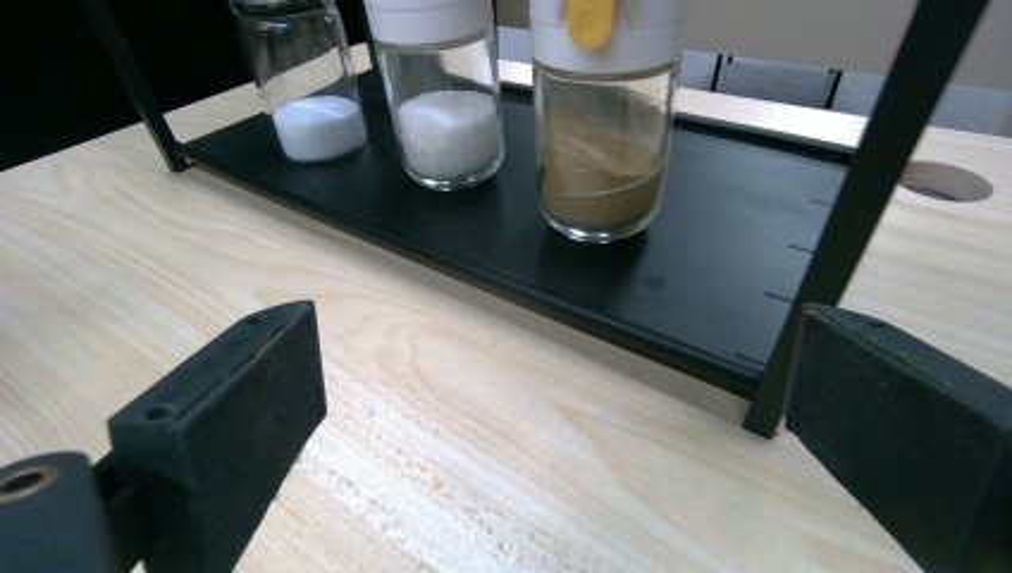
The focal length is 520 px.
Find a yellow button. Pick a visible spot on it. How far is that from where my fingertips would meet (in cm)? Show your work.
Where the fingertips would meet: at (546, 316), depth ≈ 11.2 cm
Yellow button: at (585, 39), depth ≈ 17.1 cm
Ahead = object depth - fingertip depth = 17.1 - 11.2 = 5.9 cm
Right of the fingertips ≈ 1.8 cm
Down from the fingertips ≈ -8.8 cm
Distance = sqrt(ahead^2 + right^2 + down^2) = sqrt(5.9^2 + 1.8^2 + (-8.8)^2) = 10.7 cm
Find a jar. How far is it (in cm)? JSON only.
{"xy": [433, 34], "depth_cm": 23.2}
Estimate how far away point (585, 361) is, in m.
0.206
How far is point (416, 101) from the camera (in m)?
0.257
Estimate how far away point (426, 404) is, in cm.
19.4
